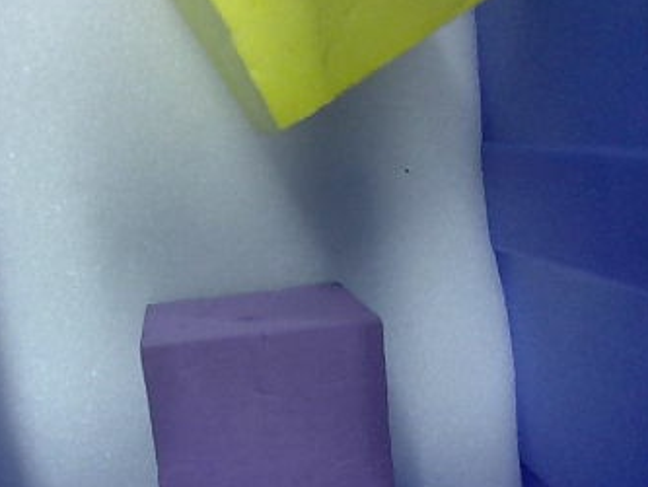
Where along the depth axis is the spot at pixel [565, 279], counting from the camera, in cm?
23.9 centimeters

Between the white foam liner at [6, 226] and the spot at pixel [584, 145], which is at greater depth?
the white foam liner at [6, 226]

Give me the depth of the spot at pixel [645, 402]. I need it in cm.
20.9 centimeters

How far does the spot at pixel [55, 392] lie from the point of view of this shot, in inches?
10.4 inches

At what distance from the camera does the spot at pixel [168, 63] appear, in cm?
26.2 centimeters

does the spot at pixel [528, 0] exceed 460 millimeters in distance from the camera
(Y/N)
N

